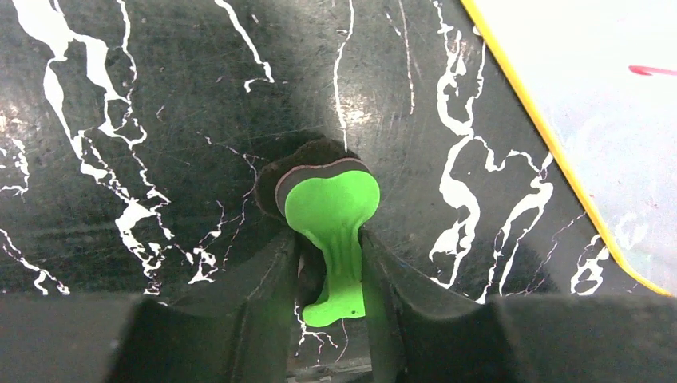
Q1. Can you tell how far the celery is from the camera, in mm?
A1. I can't find the celery in this picture.

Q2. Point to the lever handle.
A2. This image doesn't seem to have a lever handle in it.

Q3. What's the range from the camera to the green eraser, in mm?
A3. ~125mm

